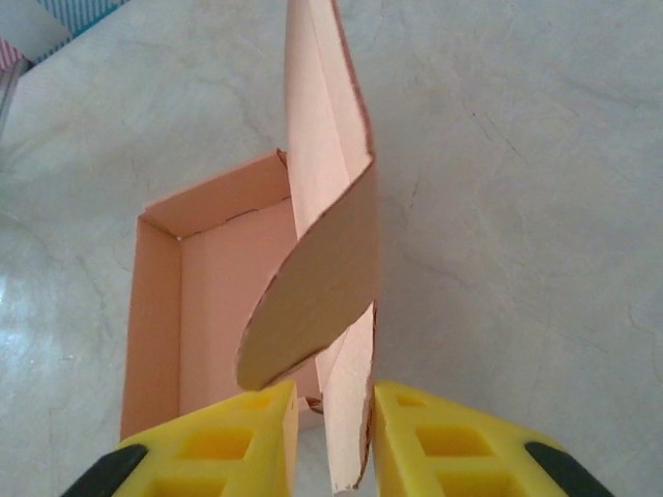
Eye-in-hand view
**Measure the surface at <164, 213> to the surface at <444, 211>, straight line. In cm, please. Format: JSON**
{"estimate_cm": 18.1}

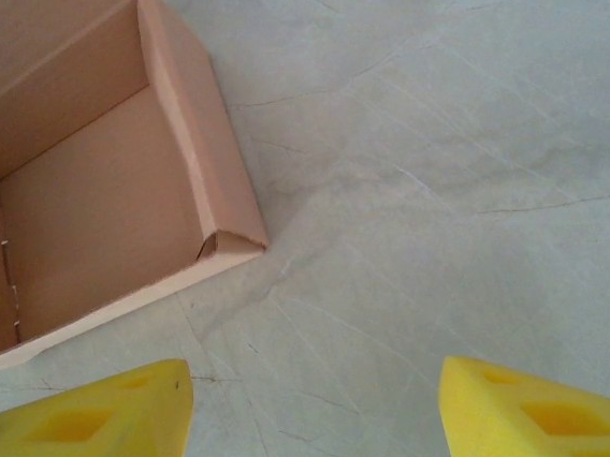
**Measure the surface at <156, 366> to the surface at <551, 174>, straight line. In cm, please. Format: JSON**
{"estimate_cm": 13.0}

